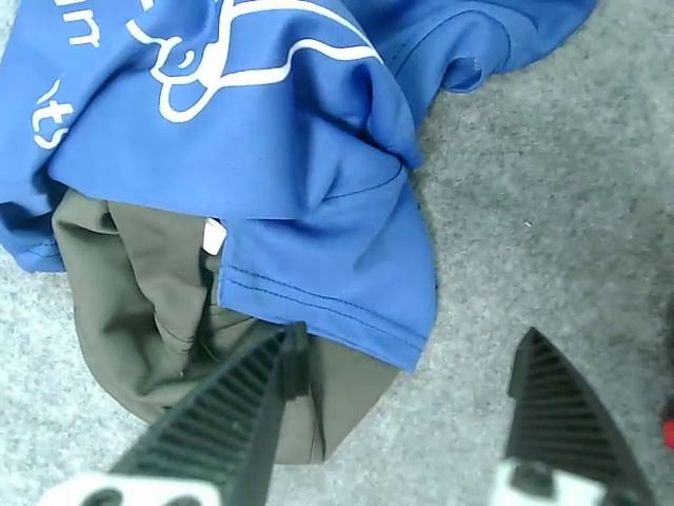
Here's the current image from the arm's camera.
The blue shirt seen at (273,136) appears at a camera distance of 15.1 cm.
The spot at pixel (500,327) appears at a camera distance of 23.0 cm.
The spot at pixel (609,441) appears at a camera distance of 8.5 cm.
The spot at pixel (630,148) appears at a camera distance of 21.7 cm.
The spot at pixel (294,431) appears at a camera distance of 22.0 cm.
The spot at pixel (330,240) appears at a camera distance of 18.8 cm.
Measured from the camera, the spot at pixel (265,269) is 18.5 cm away.
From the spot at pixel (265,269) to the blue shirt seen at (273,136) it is 5.6 cm.
